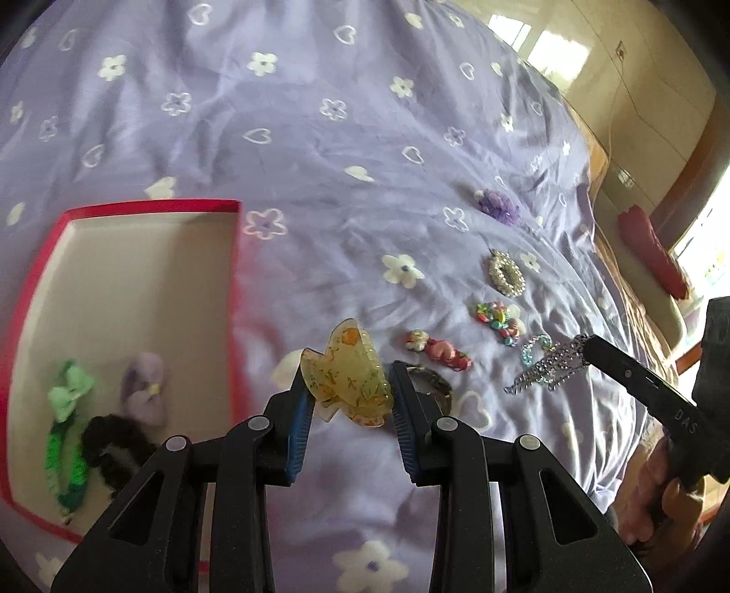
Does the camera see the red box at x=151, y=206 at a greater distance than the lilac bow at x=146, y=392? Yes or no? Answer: Yes.
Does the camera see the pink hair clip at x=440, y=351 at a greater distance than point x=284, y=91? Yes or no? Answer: No.
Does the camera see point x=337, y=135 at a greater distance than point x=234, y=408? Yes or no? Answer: Yes.
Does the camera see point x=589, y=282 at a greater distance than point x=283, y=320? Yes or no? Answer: Yes.
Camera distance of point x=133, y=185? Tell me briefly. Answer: Depth: 234 millimeters.
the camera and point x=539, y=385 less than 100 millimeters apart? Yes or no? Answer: No.
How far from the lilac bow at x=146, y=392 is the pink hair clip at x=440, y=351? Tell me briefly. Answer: It's about 223 millimeters.
